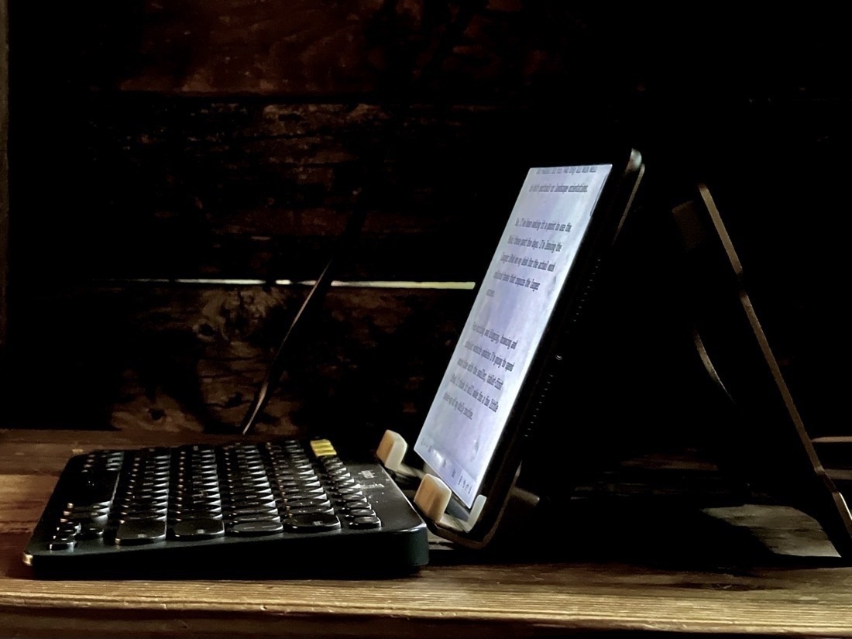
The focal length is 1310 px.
| larger camera distance the tablet or point (677, 42) | point (677, 42) |
| farther item, point (498, 180) vs the black keyboard at (225, 514) | point (498, 180) |
| the keyboard key at (313, 522) observed depth (centimetres) | 40.5 |
| d(the keyboard key at (313, 522), the tablet at (520, 340)) (centimetres) | 10.1 |
| point-to-point distance point (677, 42)–the black keyboard at (225, 514) (centimetres) | 30.3 |
